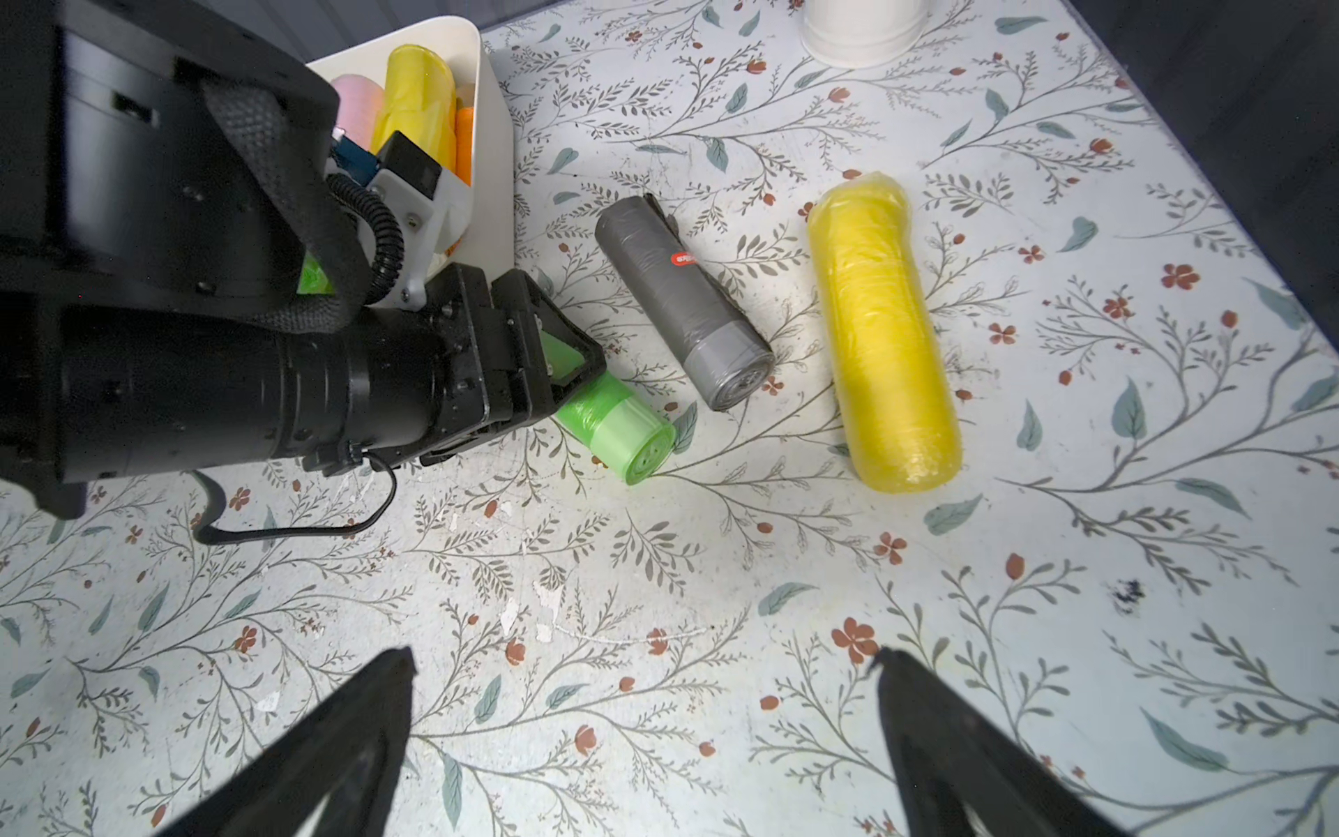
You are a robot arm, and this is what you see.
[request] From the camera's view, the space between the grey roll @ 681,304 and the larger yellow roll @ 884,340 lies on which side of the grey roll @ 681,304, right or left?
[reply] right
[request] If the camera photo were rotated 360 degrees, which side of the larger yellow roll @ 884,340 would the grey roll @ 681,304 appear on: right or left?
[reply] left
